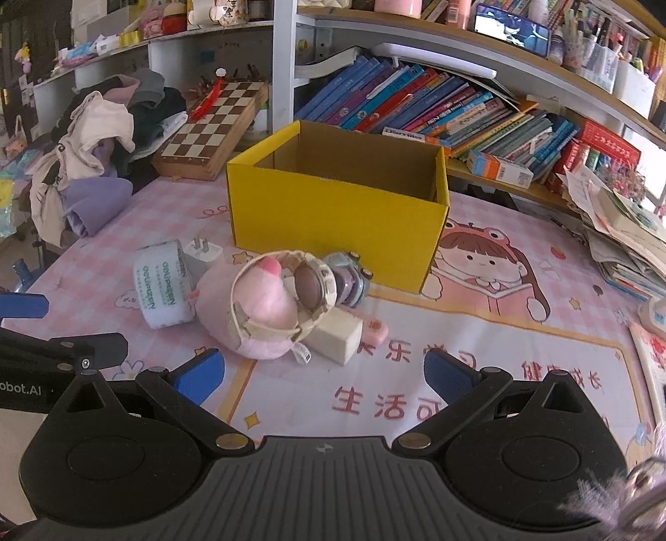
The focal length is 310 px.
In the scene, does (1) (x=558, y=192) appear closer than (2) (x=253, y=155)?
No

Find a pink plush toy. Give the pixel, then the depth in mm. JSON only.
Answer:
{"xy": [258, 321], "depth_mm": 234}

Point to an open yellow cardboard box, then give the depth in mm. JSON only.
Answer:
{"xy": [337, 217], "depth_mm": 318}

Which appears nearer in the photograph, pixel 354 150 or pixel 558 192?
pixel 354 150

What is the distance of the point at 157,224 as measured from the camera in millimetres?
430

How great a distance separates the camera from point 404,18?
401 millimetres

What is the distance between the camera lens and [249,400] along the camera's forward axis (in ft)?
0.812

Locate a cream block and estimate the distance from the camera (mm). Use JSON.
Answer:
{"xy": [337, 333], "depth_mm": 259}

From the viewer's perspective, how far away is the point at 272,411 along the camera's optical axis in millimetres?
241

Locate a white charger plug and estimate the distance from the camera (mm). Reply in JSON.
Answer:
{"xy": [203, 254], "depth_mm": 307}

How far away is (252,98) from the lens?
56.9 centimetres

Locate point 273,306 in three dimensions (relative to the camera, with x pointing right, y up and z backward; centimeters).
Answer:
(-3.9, -2.2, -23.9)

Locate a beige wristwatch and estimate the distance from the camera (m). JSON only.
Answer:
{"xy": [308, 287], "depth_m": 0.258}

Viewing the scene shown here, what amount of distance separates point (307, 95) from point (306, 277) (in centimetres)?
56.3

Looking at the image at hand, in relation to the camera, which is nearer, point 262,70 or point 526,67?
point 526,67

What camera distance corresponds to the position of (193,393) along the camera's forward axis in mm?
99

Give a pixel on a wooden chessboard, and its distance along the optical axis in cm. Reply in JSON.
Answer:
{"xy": [212, 129], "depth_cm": 53.6}

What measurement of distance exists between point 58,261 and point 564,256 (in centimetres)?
86.7

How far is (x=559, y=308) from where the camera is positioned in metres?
0.349

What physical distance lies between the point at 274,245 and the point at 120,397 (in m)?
0.310

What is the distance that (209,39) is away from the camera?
72.4 cm

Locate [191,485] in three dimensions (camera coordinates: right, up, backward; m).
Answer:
(-0.023, -0.036, -0.041)

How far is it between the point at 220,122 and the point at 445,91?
0.469 meters
